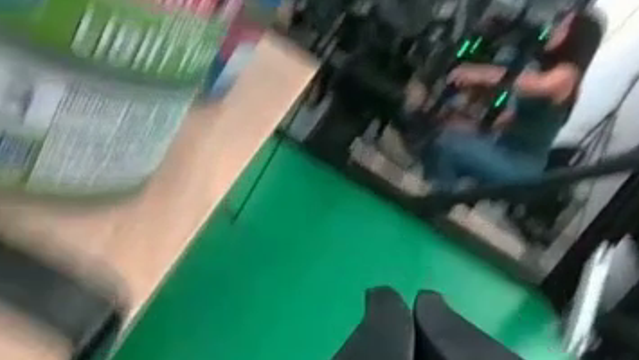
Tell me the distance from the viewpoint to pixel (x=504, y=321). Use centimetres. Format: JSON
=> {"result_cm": 63.0}
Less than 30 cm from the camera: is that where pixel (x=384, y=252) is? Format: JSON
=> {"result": false}
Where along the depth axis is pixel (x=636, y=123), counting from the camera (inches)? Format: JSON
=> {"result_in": 173.1}
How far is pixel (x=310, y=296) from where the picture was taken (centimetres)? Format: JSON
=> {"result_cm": 46.5}
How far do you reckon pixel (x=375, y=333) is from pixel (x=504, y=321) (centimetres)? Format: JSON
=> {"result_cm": 59.7}
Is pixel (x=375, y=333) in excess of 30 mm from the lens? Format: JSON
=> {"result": true}
